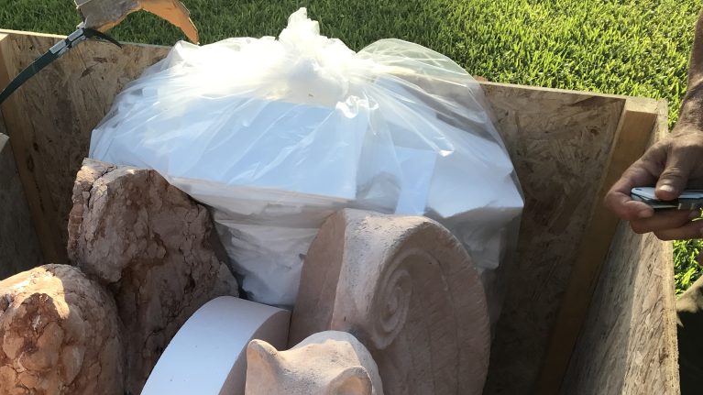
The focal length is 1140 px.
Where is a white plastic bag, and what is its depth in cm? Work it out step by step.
Location: (315, 144)
Edges: (109, 117), (514, 178)
Apparent size = sqrt((514 - 109)**2 + (178 - 117)**2) = 410 px
True size ~ 48.3 cm
Distance = focal length * true size / apparent size = 1140 * 48.3 / 410 = 134.3 cm
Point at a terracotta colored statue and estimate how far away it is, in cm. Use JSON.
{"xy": [405, 341], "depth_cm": 120.0}
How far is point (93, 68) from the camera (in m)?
1.514
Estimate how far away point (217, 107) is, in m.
1.361
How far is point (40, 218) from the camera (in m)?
1.669
